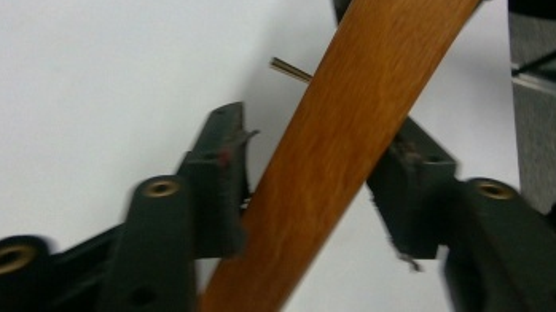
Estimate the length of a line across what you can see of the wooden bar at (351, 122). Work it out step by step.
Physical size: about 2.3 cm
Opposite edges: (305, 97), (389, 142)
Size in pixels = sqrt((389 - 305)^2 + (142 - 97)^2) = 95 px
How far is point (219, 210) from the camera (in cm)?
7.7
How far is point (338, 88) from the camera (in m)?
0.082
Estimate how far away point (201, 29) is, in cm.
32.4
